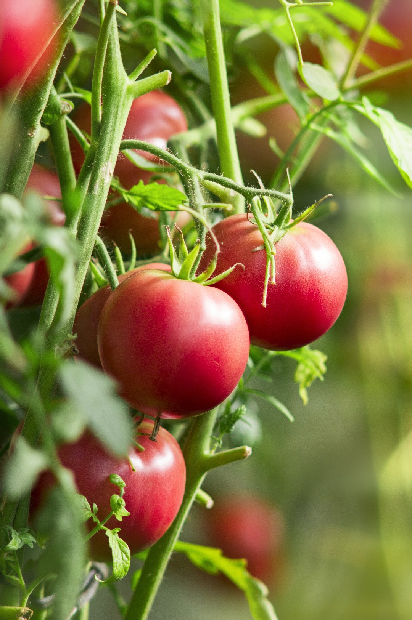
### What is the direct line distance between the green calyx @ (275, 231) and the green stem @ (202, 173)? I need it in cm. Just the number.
4.9

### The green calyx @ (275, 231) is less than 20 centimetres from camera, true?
no

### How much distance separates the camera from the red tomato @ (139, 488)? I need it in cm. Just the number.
45.0

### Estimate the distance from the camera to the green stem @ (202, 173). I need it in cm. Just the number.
44.0

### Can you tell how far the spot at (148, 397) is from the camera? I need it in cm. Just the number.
41.7

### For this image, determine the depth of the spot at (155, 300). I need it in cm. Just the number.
41.7

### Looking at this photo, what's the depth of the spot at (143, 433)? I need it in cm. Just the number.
46.2

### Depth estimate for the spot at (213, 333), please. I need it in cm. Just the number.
41.7

